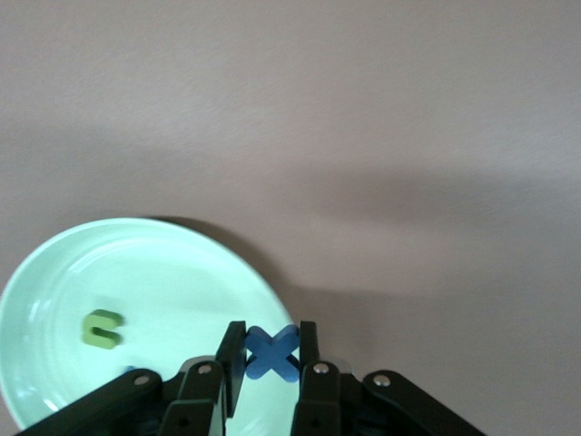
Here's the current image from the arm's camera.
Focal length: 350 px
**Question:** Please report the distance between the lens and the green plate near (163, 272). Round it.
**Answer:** Estimated at 23 cm.

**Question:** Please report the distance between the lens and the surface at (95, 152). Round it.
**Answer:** Estimated at 22 cm.

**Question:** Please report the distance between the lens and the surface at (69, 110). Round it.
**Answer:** Estimated at 22 cm.

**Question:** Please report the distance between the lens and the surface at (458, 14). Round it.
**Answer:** Estimated at 19 cm.

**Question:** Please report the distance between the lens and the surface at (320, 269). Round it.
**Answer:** Estimated at 22 cm.

